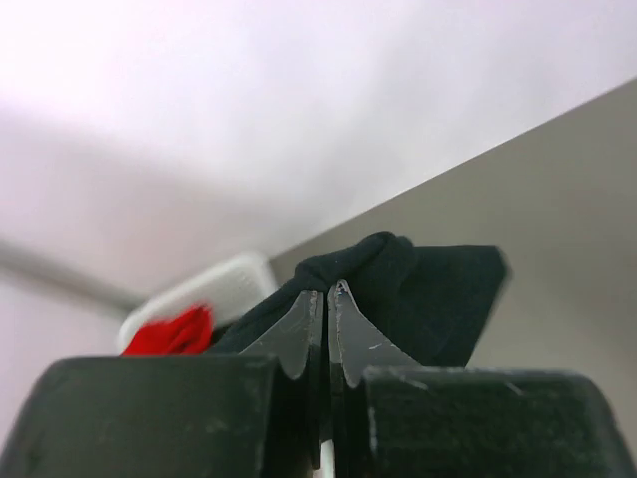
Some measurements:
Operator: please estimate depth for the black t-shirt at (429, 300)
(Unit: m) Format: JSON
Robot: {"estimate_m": 0.176}
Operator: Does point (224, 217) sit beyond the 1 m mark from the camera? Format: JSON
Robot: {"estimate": false}
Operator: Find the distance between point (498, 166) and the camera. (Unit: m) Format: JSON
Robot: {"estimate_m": 0.630}
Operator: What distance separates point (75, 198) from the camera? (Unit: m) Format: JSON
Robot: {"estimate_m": 0.463}
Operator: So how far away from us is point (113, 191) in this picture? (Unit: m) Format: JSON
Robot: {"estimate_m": 0.473}
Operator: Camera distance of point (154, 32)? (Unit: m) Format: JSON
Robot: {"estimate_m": 0.347}
